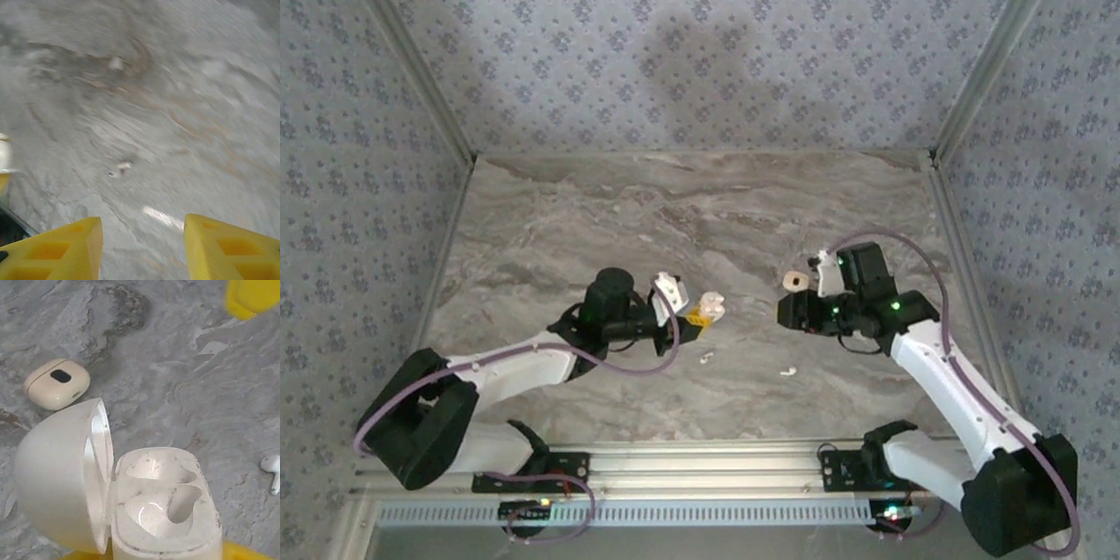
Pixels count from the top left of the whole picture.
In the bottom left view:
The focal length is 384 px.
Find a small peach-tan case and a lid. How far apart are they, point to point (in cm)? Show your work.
Small peach-tan case: at (57, 383), depth ≈ 32.2 cm
Lid: at (64, 480), depth ≈ 6.3 cm
Gap across the image ≈ 7.9 cm
Depth gap = 32.2 − 6.3 = 25.9 cm
Distance = √(gap across the image² + depth gap²) = √(7.9² + 25.9²) = 27.1 cm
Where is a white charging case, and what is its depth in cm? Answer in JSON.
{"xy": [166, 548], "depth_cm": 6.0}
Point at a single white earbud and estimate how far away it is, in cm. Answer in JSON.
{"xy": [275, 465], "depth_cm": 29.2}
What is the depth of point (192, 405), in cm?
34.3
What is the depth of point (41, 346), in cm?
39.3
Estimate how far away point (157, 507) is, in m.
0.069
